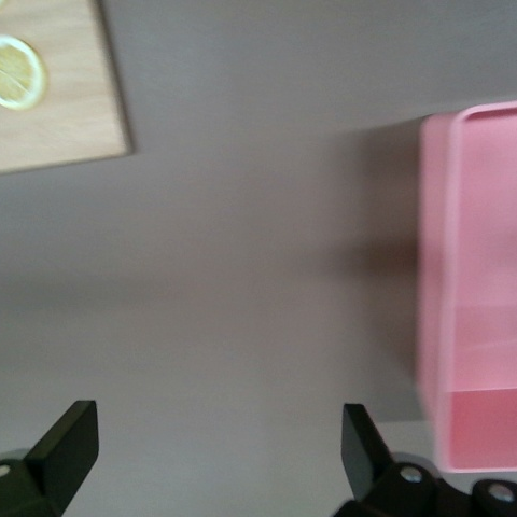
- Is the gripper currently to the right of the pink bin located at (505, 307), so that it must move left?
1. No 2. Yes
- 1
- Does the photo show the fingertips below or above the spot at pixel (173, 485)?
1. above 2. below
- 1
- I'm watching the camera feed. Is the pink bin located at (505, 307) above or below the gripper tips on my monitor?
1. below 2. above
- 2
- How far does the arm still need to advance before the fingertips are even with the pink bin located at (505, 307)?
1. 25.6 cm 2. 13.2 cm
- 1
